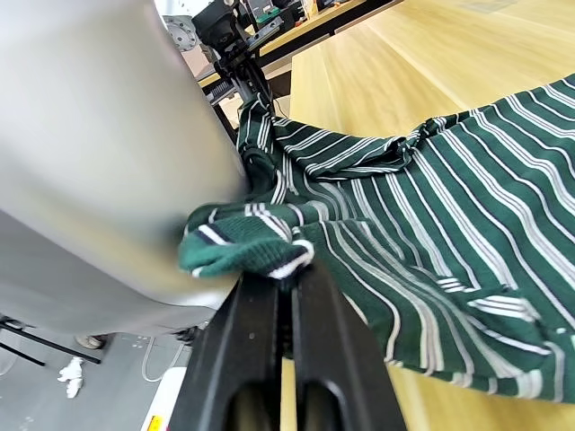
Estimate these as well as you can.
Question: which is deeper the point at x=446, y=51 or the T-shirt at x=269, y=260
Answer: the point at x=446, y=51

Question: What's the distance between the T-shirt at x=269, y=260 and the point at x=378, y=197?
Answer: 222 mm

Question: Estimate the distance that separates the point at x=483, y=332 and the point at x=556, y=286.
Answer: 66 mm

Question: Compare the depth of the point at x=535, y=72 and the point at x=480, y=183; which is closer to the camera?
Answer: the point at x=480, y=183

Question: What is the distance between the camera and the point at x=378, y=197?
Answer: 268 mm

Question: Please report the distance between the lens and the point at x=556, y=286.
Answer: 165 mm

